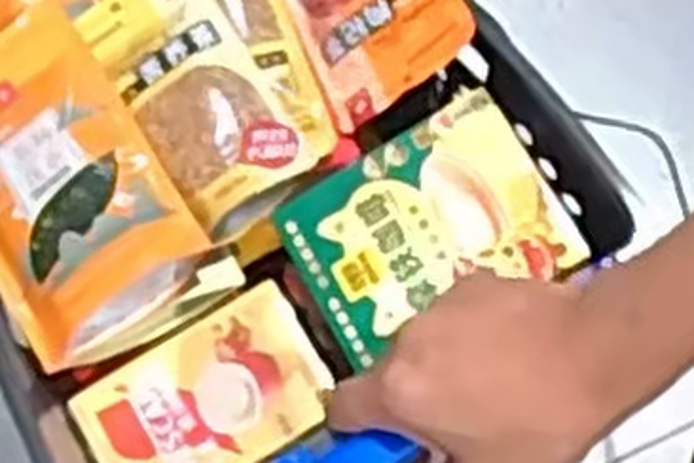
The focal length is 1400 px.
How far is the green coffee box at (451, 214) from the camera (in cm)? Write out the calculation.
Endpoints: (311, 297), (540, 169)
Physical size ≈ 17.1 cm
Size in pixels = √((540 - 311)² + (297 - 169)²) = 262 px
Distance = focal length × physical size / size in pixels = 1400 × 17.1 / 262 = 91.4 cm
